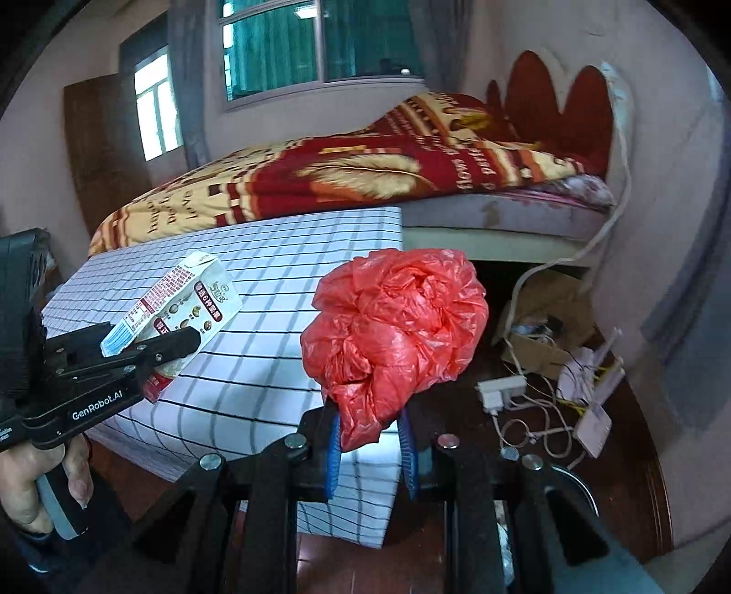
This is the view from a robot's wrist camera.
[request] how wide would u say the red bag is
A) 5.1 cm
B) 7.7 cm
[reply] B)
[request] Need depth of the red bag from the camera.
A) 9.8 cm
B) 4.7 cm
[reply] A)
